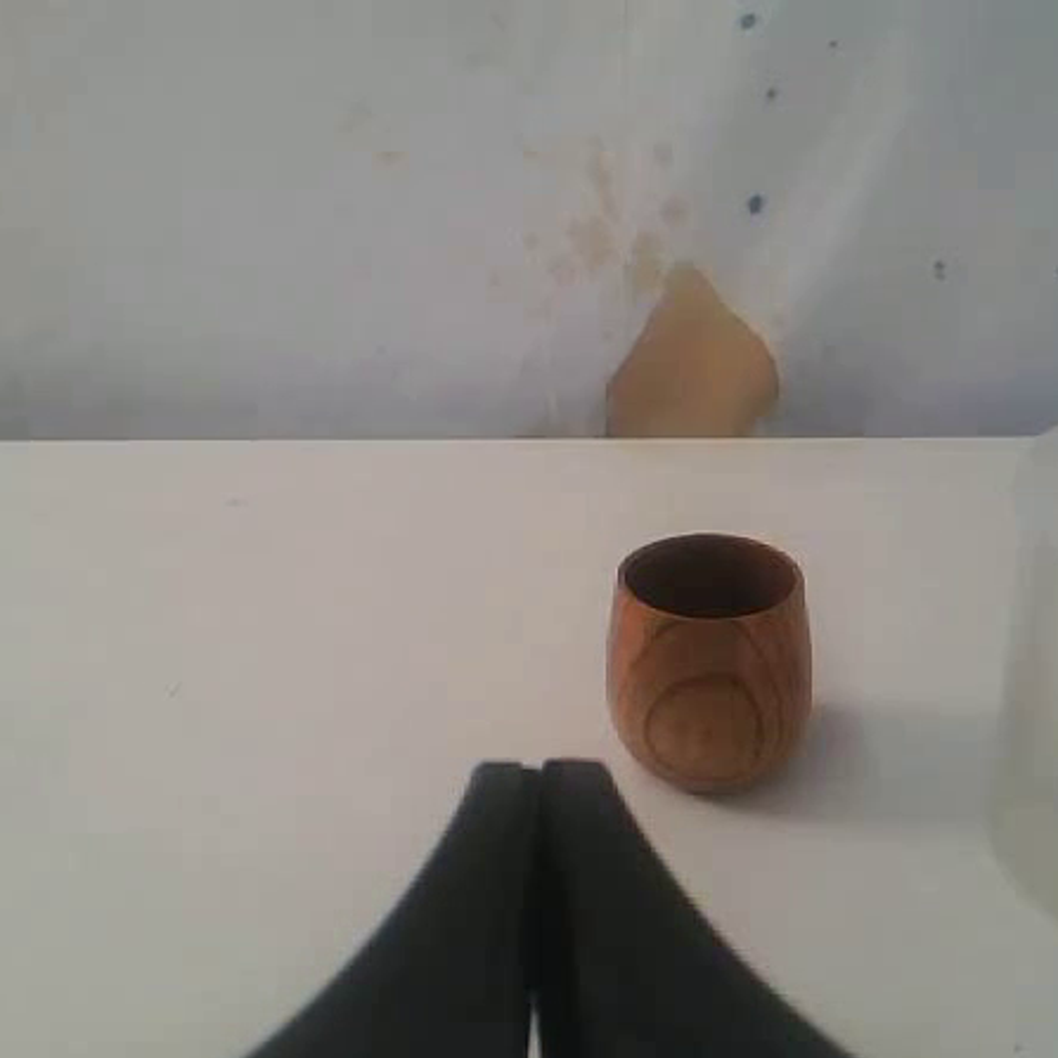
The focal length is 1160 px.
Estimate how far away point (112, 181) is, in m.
0.751
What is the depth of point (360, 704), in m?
0.490
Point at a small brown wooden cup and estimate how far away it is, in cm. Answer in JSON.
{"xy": [708, 644], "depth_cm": 39.5}
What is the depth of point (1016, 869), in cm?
38.3
